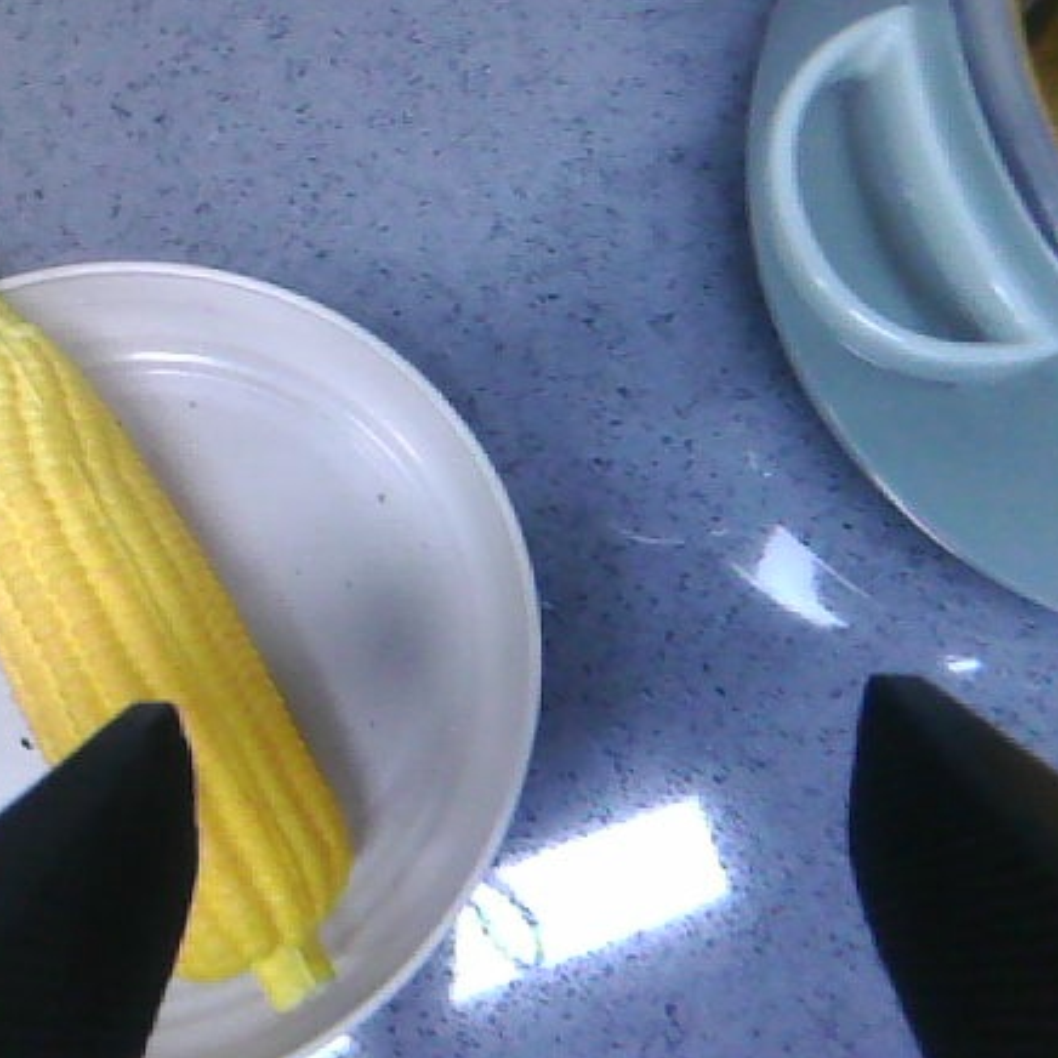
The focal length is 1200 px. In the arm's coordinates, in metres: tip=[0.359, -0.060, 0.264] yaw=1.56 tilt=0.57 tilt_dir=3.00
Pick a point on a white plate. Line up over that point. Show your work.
White plate: at (345, 503)
Going straight down, the gripper lands at: (448, 719)
Gap right in the picture ~ -0.028 m
Gap up in the picture ~ 0.055 m
Picture right, in the arm's axes = (cos(yaw), sin(yaw)) = (cos(1.56), sin(1.56)) = (0.011, 1.000)
Picture up, in the arm's axes = (-sin(yaw), cos(yaw)) = (-1.000, 0.011)
Move = gap right * picture right + gap up * picture up = -0.028 * (0.011, 1.000) + 0.055 * (-1.000, 0.011) = (-0.055, -0.027) m
Target = tip + move = (0.359, -0.060) + (-0.055, -0.027) = (0.304, -0.087) m
Distance to move = sqrt((-0.055)**2 + (-0.027)**2) = 0.061 m
Lined up before the move (within 0.02 m)? 0.061 >= 0.02, so no
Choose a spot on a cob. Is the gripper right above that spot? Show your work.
Cob: at (103, 603)
Going straight down, the gripper lands at: (448, 719)
Gap right in the picture ~ -0.076 m
Gap up in the picture ~ 0.025 m
Picture right, in the arm's axes = (cos(yaw), sin(yaw)) = (cos(1.56), sin(1.56)) = (0.011, 1.000)
Picture up, in the arm's axes = (-sin(yaw), cos(yaw)) = (-1.000, 0.011)
Move = gap right * picture right + gap up * picture up = -0.076 * (0.011, 1.000) + 0.025 * (-1.000, 0.011) = (-0.026, -0.076) m
Target = tip + move = (0.359, -0.060) + (-0.026, -0.076) = (0.333, -0.136) m
Distance to move = sqrt((-0.026)**2 + (-0.076)**2) = 0.080 m
Lined up (within 0.02 m)? 0.080 >= 0.02, so no
